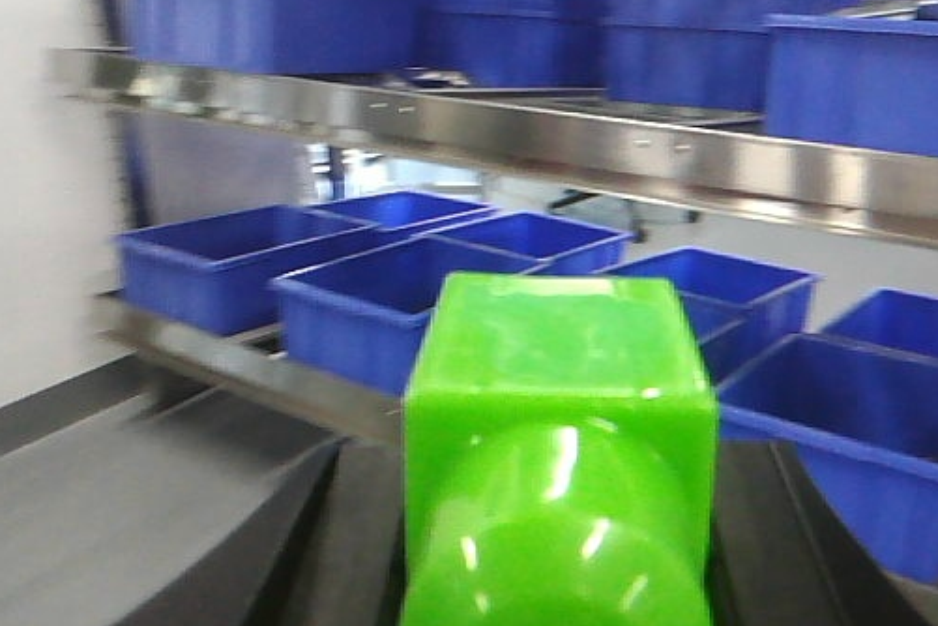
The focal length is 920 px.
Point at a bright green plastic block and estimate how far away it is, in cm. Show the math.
Location: (558, 377)
Edges: (405, 501), (712, 507)
Size in the image = sqrt((712 - 405)**2 + (507 - 501)**2) = 307 px
Physical size ~ 3.0 cm
Depth = focal length * physical size / size in the image = 920 * 3.0 / 307 = 9.0 cm
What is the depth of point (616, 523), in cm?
8.3
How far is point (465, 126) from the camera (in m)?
1.353
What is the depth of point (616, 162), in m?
1.265
